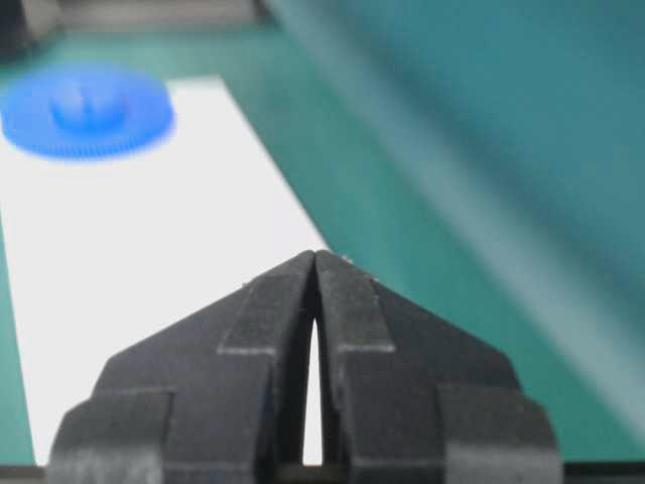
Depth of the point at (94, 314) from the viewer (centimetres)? About 44.1 cm
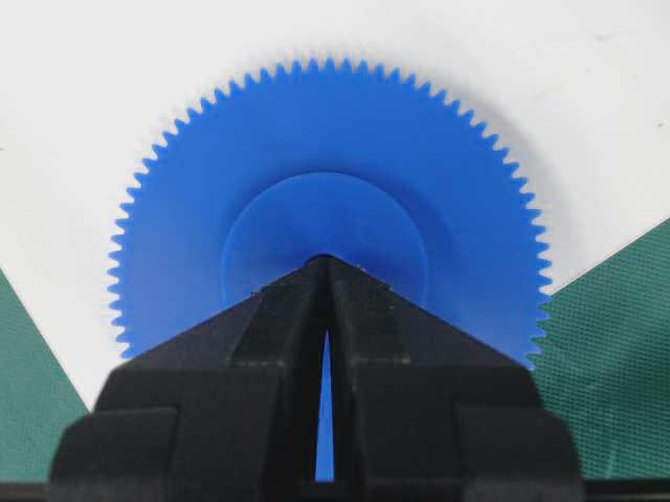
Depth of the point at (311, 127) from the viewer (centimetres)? About 18.5 cm
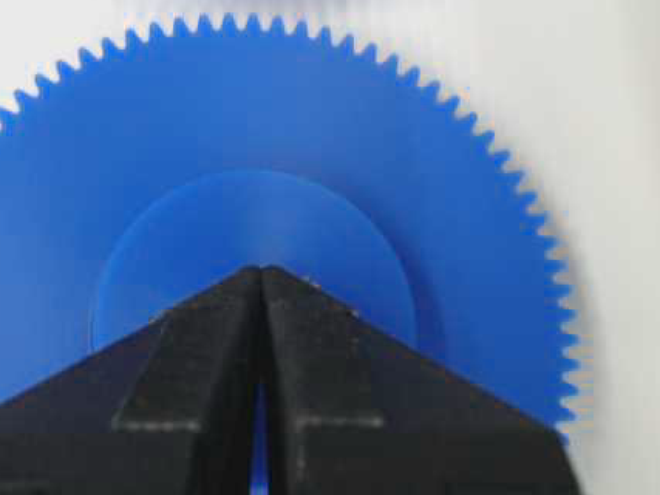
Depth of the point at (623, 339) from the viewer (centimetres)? About 20.6 cm
